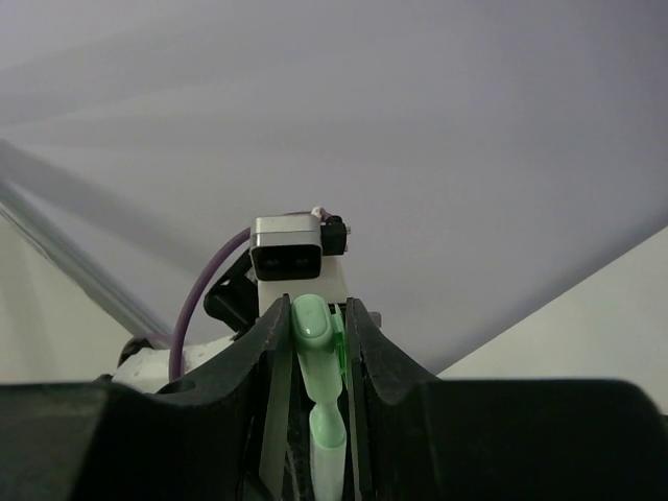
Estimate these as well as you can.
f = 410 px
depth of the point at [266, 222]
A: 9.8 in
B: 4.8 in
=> A
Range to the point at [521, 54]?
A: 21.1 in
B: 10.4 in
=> A
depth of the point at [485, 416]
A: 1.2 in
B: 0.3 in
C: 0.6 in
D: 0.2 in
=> A
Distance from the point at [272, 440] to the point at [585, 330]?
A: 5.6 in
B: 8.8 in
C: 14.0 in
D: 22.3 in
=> D
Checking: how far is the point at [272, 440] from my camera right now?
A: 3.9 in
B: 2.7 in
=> A
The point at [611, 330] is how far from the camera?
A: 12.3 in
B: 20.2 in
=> B
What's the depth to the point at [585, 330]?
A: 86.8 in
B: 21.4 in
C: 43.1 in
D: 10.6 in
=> B
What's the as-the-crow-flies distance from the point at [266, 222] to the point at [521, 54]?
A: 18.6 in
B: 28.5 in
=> A
